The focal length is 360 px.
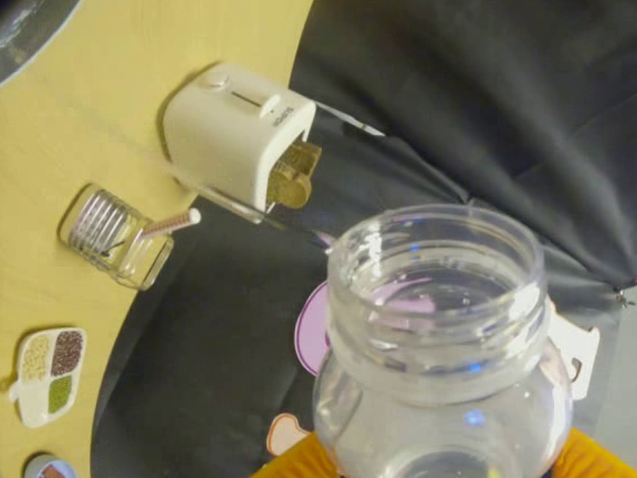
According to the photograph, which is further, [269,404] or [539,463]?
[269,404]

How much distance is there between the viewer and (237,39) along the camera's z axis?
439 millimetres

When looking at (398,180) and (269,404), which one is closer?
(269,404)

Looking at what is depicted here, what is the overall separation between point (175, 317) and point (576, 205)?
1.09 m

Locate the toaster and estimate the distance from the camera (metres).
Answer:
[239, 134], 0.410 metres

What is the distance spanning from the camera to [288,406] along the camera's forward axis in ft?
2.30

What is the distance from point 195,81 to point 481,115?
2.224 feet

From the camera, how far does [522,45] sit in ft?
1.88

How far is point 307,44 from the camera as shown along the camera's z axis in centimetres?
83.9

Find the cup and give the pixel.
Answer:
(116,236)

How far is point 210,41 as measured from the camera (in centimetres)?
39.2

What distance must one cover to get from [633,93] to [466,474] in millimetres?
861

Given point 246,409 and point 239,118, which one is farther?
point 246,409

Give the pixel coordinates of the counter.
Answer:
[179, 4]

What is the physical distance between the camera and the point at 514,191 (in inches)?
36.46

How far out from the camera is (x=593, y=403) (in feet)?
2.75

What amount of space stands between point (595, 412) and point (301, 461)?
1.31m

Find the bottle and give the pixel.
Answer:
(442,381)

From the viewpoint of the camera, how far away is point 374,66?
0.82 metres

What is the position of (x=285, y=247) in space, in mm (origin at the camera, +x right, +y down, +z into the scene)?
(-80, 21, 875)

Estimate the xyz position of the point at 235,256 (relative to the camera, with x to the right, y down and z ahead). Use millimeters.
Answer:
(-199, 41, 839)
